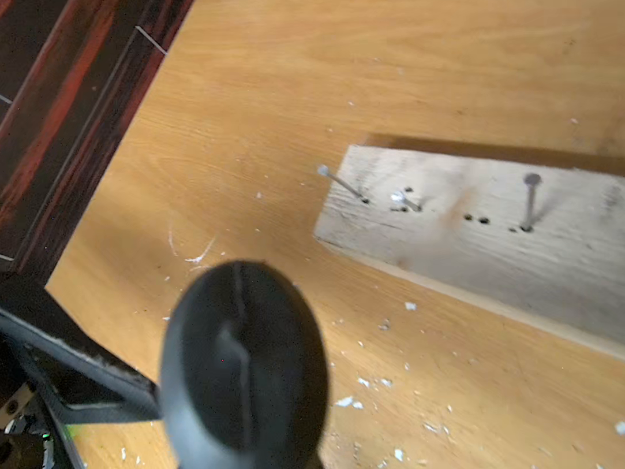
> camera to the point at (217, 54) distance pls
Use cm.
54.8 centimeters
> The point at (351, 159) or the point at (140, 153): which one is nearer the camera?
the point at (351, 159)
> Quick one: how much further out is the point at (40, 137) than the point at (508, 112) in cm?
26.1 centimeters
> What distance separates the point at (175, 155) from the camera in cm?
51.6 centimeters
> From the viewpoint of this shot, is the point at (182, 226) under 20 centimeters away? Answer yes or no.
no
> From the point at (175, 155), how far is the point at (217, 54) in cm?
15.6 centimeters
